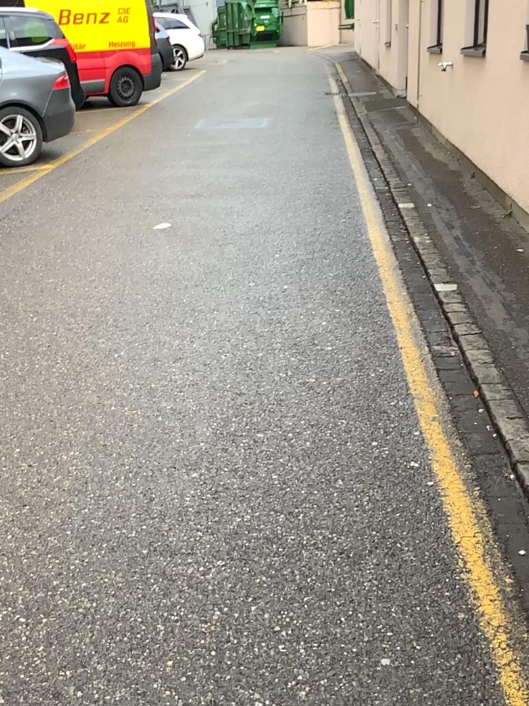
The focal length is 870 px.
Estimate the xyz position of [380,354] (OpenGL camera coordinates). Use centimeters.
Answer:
(55, 0, -416)

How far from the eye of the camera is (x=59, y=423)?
136 inches

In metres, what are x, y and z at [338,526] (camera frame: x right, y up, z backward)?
(0.24, -0.55, -2.76)

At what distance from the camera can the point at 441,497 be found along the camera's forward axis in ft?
9.54

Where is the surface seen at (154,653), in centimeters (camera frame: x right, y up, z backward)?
(-28, -77, -220)

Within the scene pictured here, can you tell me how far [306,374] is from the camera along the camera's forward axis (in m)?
3.90

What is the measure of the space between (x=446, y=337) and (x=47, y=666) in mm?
2755

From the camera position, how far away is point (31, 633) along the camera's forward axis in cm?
227

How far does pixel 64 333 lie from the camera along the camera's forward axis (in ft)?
14.4

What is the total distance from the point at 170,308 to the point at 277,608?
2525 millimetres

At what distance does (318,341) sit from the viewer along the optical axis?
14.0 ft

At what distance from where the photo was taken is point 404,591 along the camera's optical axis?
243 cm

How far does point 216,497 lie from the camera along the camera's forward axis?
2919 millimetres

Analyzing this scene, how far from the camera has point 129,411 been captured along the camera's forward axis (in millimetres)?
3545
